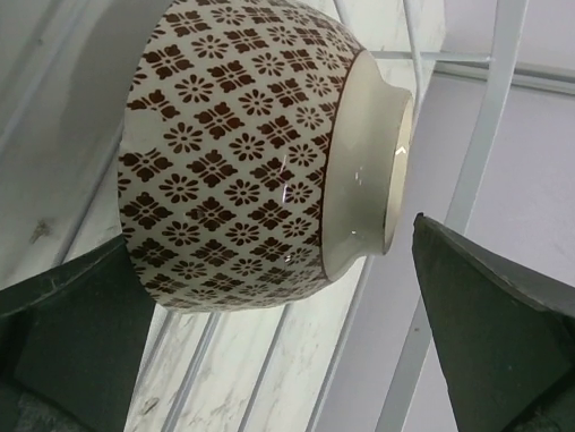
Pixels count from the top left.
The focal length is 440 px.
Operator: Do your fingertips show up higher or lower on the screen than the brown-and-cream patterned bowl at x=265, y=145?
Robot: lower
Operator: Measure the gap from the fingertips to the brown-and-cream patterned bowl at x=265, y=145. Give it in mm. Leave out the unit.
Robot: 52
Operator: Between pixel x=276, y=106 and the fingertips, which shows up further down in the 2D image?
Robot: the fingertips
